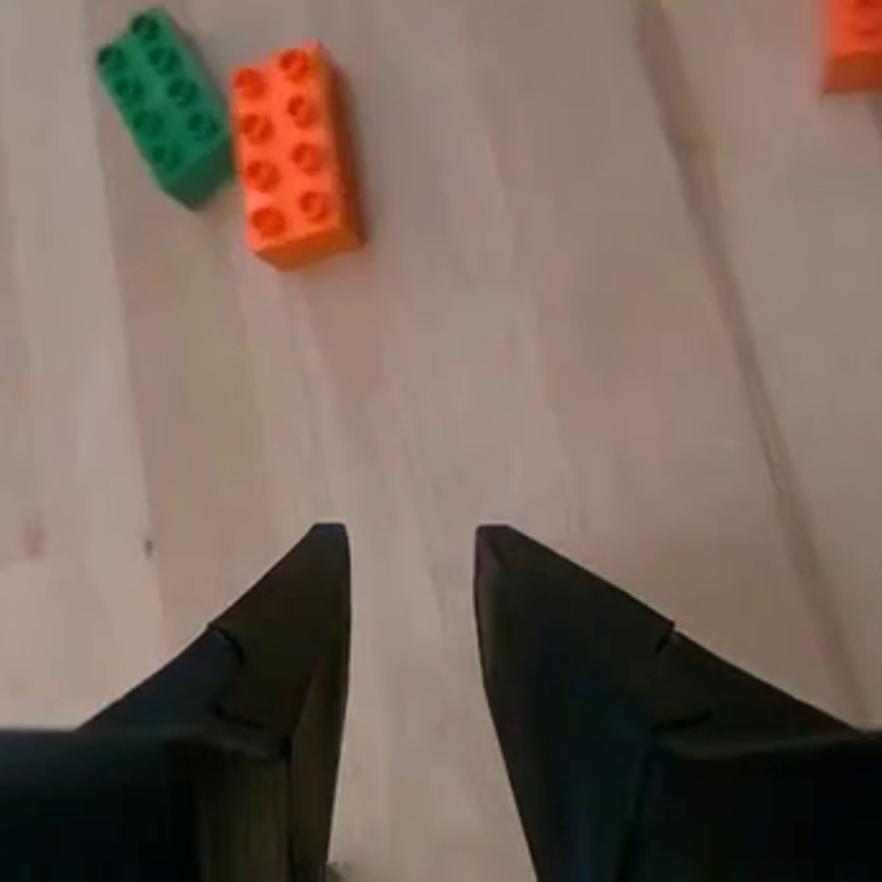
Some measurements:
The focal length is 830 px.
The width of the green block at pixel column 163, row 102 is 3.4 cm.
The estimated length of the green block at pixel column 163, row 102 is 6.7 cm.
The z-distance from the camera to the green block at pixel column 163, row 102 is 27.7 cm.
The photo places the orange block at pixel column 293, row 153 at a depth of 25.1 cm.
